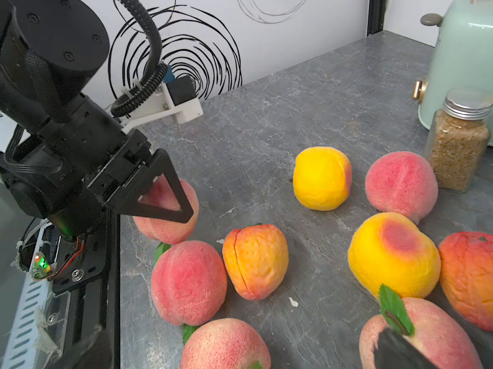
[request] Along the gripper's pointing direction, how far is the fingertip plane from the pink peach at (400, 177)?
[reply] About 19.5 cm.
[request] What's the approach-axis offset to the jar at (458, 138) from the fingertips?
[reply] About 21.9 cm.
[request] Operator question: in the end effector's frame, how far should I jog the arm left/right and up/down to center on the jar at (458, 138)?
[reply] 23.4 cm right, then 3.0 cm down.
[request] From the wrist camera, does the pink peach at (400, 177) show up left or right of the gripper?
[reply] Right.
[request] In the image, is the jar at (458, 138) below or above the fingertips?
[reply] Above.
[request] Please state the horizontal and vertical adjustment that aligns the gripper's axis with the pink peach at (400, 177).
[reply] 16.8 cm right, then 6.3 cm down.
